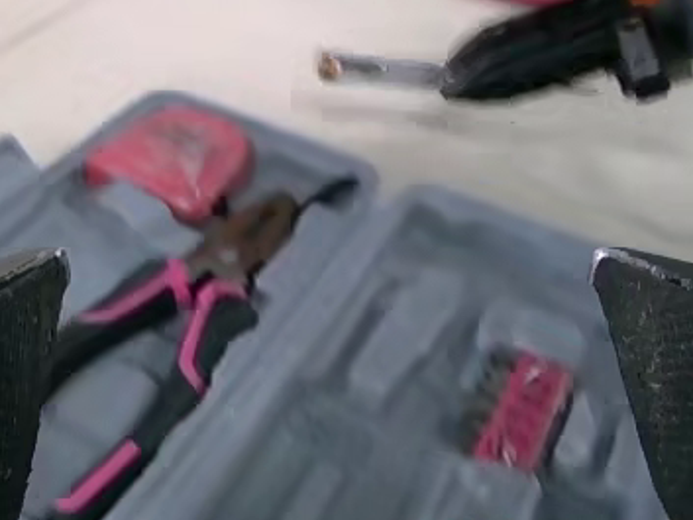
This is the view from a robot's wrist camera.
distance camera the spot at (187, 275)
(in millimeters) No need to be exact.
278 mm
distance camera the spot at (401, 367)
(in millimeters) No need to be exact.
264 mm
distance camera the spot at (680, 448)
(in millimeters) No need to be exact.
89 mm
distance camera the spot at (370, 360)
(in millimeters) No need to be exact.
264 mm
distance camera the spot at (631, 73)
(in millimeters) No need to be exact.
309 mm
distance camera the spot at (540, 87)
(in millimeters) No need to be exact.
338 mm
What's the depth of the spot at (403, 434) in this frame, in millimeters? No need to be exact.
251 mm
